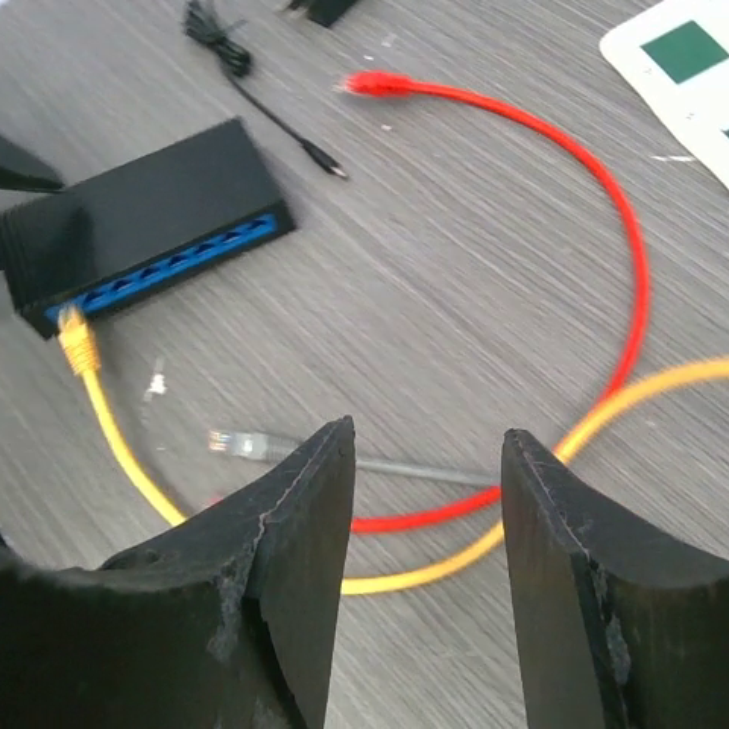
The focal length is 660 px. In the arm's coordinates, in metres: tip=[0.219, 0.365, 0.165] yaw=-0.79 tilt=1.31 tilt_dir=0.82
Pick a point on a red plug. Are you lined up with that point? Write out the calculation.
Red plug: at (369, 82)
Where the gripper would land if lowered vertically: (472, 544)
Error right in the image ≈ -0.054 m
Error up in the image ≈ 0.260 m
Image right, in the arm's axes = (cos(yaw), sin(yaw)) = (cos(-0.79), sin(-0.79)) = (0.704, -0.710)
Image up, in the arm's axes = (-sin(yaw), cos(yaw)) = (0.710, 0.704)
Move = error right × image right + error up × image up = -0.054 × (0.704, -0.710) + 0.260 × (0.710, 0.704) = (0.147, 0.221) m
Goal = tip + move = (0.219, 0.365) + (0.147, 0.221) = (0.366, 0.586) m
Distance to move = √(0.147² + 0.221²) = 0.265 m
Lined up (within 0.02 m)? 0.265 ≥ 0.02, so no
